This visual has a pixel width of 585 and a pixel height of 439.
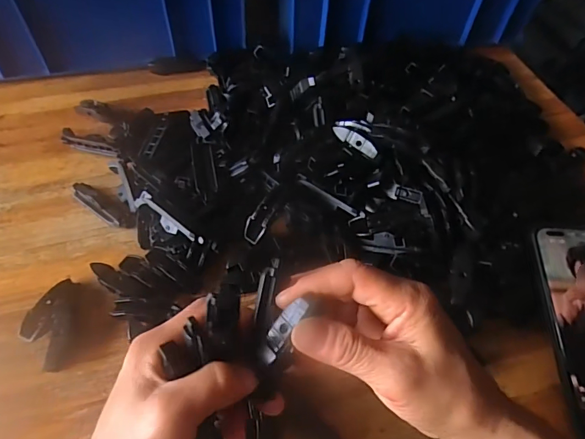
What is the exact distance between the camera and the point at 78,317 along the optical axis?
0.328 m

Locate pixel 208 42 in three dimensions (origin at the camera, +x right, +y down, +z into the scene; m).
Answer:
(-0.101, -0.211, 0.509)

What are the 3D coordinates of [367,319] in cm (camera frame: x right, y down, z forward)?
(4.5, 6.0, 25.3)

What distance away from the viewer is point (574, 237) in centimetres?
35.2

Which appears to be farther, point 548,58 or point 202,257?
point 548,58

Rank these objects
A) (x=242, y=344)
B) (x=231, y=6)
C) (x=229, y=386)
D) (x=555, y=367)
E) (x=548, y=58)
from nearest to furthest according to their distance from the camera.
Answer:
(x=229, y=386), (x=242, y=344), (x=555, y=367), (x=231, y=6), (x=548, y=58)

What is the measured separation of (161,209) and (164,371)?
0.586ft

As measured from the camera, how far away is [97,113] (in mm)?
458

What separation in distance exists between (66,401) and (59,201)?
18.5 centimetres

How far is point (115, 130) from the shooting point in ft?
1.476

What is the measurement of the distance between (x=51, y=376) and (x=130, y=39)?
1.205 ft

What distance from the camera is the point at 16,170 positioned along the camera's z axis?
417 mm

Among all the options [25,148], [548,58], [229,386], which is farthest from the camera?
[548,58]

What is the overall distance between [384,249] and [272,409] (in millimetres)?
172

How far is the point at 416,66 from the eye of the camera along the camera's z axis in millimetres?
462

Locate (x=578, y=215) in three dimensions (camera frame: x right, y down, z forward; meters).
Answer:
(0.261, -0.004, 0.388)

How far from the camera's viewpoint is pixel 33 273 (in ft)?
1.154

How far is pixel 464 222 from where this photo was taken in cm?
34.6

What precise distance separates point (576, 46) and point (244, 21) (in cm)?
57.3

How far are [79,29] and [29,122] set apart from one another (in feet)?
0.380

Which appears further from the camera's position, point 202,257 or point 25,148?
point 25,148

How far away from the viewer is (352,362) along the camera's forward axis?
0.694ft

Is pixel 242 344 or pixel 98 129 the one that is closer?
pixel 242 344
